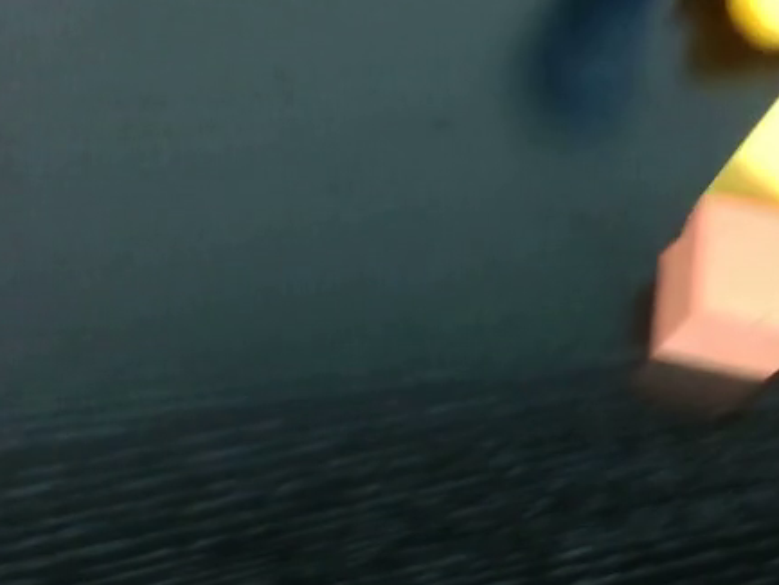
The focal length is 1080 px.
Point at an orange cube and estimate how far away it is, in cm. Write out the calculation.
Location: (742, 303)
Edge pixels: (730, 375), (761, 203)
Span in the image = √((761 − 730)² + (375 − 203)²) = 175 px
Real span ≈ 4.9 cm
Depth = focal length × real span ÷ span in the image = 1080 × 4.9 ÷ 175 = 30.2 cm
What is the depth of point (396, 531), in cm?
27.6
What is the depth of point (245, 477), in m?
0.27
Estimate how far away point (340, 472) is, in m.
0.28
